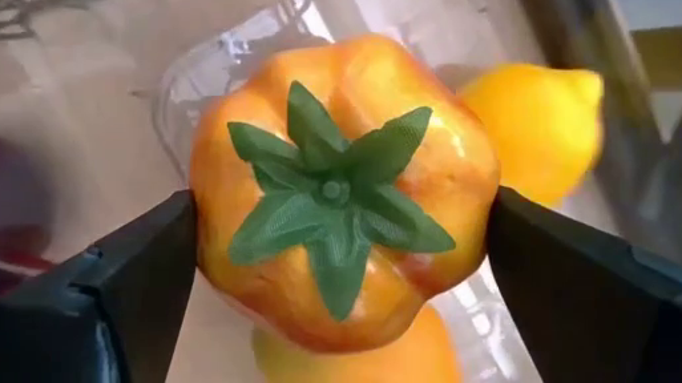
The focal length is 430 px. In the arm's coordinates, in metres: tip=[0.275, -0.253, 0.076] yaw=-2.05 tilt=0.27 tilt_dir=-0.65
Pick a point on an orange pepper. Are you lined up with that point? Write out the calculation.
Orange pepper: at (343, 210)
Spot straight below the gripper: (340, 217)
Offset right in the image ~ -0.001 m
Offset up in the image ~ 0.005 m
Image right, in the arm's axes = (cos(yaw), sin(yaw)) = (cos(-2.05), sin(-2.05)) = (-0.461, -0.887)
Image up, in the arm's axes = (-sin(yaw), cos(yaw)) = (0.887, -0.461)
Move = offset right * image right + offset up * image up = -0.001 * (-0.461, -0.887) + 0.005 * (0.887, -0.461) = (0.005, -0.001) m
Target = tip + move = (0.275, -0.253) + (0.005, -0.001) = (0.280, -0.254) m
Distance to move = sqrt(0.005**2 + (-0.001)**2) = 0.005 m
Lined up (within 0.02 m)? 0.005 < 0.02, so yes
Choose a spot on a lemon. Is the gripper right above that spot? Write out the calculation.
Lemon: at (536, 130)
Spot straight below the gripper: (340, 217)
Offset right in the image ~ 0.072 m
Offset up in the image ~ 0.019 m
Image right, in the arm's axes = (cos(yaw), sin(yaw)) = (cos(-2.05), sin(-2.05)) = (-0.461, -0.887)
Image up, in the arm's axes = (-sin(yaw), cos(yaw)) = (0.887, -0.461)
Move = offset right * image right + offset up * image up = 0.072 * (-0.461, -0.887) + 0.019 * (0.887, -0.461) = (-0.016, -0.073) m
Target = tip + move = (0.275, -0.253) + (-0.016, -0.073) = (0.259, -0.326) m
Distance to move = sqrt((-0.016)**2 + (-0.073)**2) = 0.075 m
Lined up (within 0.02 m)? 0.075 >= 0.02, so no
